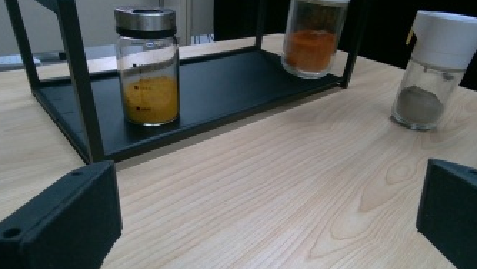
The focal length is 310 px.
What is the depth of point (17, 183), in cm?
26.5
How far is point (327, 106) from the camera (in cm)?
47.3
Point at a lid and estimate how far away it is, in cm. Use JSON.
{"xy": [450, 33], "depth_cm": 37.2}
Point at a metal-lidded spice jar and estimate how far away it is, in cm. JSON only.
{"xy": [146, 26], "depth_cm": 31.4}
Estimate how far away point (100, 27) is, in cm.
157.1
